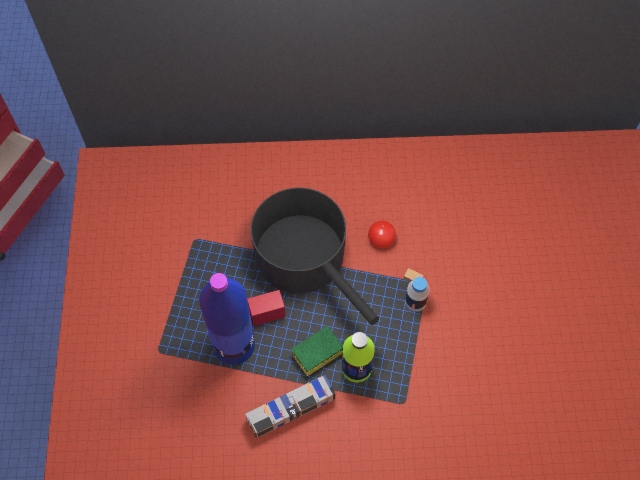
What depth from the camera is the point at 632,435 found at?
174.1cm

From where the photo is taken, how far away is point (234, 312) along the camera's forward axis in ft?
5.26

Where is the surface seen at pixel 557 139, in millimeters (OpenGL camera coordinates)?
(562, 238, -2076)

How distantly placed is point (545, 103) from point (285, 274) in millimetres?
781

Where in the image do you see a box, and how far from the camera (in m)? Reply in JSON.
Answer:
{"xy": [290, 406], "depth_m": 1.730}

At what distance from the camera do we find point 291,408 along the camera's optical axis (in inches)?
68.05

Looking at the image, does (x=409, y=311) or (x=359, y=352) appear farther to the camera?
(x=409, y=311)

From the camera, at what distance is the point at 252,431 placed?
68.60 inches

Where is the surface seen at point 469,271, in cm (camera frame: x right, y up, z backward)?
(32.6, -6.9, -191.3)

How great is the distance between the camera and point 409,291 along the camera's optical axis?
1814mm

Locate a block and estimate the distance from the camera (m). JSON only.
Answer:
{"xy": [266, 307], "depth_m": 1.812}

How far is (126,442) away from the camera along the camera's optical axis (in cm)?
173.7

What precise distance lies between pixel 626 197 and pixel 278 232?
2.614 feet

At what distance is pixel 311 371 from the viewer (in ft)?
5.87

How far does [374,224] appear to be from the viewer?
1.91m

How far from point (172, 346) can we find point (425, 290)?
538 mm

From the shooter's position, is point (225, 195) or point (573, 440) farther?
point (225, 195)

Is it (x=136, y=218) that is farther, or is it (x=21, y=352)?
(x=21, y=352)

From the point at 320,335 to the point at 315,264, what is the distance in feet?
0.59
